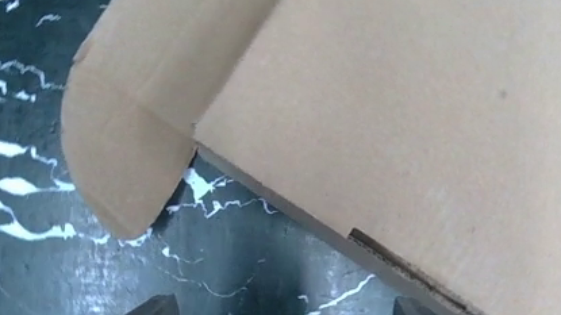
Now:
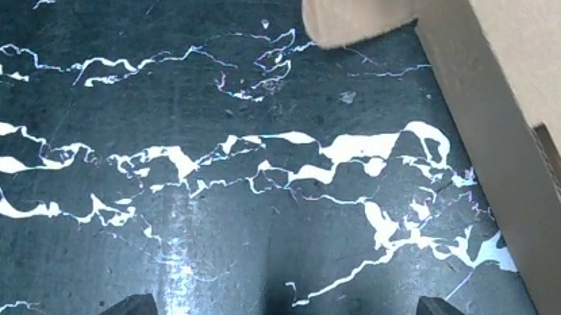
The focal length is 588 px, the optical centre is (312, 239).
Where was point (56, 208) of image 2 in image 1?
[71, 230]
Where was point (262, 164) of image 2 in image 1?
hidden
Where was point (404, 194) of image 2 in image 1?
hidden
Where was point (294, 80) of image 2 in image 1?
hidden
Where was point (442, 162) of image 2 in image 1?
hidden
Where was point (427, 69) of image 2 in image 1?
hidden
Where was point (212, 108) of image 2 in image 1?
hidden
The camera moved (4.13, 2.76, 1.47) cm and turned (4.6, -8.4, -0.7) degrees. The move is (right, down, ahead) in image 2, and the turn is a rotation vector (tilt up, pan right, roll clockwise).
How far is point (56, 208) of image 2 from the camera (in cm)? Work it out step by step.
In image 1: (71, 230)
Lens distortion: small
Without the rotation = (71, 230) rotated by (-4.6, 8.4, 0.7) degrees = (166, 274)
Shift in x = 166 − 56 = 110 px
Pixels from centre = 166 − 312 = -146 px
Depth = (focal length × move right − pixels from centre × move ahead) / shift = (588 × 4.13 − (-146) × 1.47) / 110 = (2428.44 − (-214.62)) / 110 = 2643.06 / 110 = 24.0 cm
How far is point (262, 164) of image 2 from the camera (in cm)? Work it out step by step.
In image 1: hidden, so can't triangulate
Estimated depth ≈ 23.8 cm
